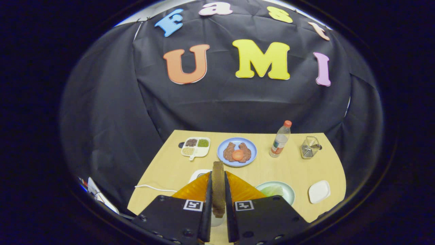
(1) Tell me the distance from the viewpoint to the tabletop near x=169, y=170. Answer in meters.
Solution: 0.446
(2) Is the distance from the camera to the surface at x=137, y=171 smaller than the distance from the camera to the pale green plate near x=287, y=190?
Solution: No
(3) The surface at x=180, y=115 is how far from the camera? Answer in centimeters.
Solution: 75.8
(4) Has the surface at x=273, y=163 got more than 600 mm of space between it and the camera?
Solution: No
